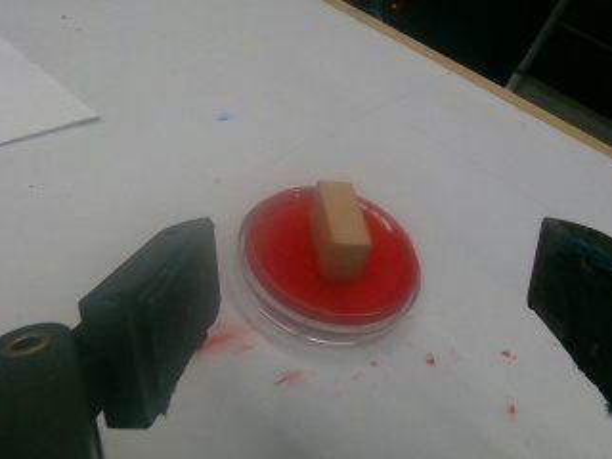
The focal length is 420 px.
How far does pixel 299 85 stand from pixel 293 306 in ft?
0.671

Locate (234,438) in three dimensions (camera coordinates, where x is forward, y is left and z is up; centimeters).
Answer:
(13.0, 2.2, -6.5)

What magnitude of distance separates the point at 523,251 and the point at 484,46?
5.335ft

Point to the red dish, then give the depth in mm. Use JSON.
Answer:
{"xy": [272, 251], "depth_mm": 166}

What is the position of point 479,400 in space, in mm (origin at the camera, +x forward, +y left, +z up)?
(157, -68, -67)

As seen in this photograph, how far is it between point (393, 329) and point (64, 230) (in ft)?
0.453

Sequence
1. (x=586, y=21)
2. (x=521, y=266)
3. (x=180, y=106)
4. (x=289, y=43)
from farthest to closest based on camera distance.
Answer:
1. (x=586, y=21)
2. (x=289, y=43)
3. (x=180, y=106)
4. (x=521, y=266)

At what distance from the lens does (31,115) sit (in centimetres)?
21.4

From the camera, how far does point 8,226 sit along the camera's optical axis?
16.6cm

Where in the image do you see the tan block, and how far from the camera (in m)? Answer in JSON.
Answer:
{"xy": [337, 230], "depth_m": 0.151}

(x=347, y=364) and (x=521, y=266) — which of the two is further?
(x=521, y=266)

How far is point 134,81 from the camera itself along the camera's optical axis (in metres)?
0.259

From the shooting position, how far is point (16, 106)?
8.54 inches

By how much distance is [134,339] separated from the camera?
6.7cm

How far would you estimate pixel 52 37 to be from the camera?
0.890 feet

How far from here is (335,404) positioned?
144 mm

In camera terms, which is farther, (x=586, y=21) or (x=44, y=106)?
(x=586, y=21)

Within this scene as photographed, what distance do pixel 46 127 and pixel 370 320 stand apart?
0.590 feet

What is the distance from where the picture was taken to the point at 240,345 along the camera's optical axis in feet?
0.500
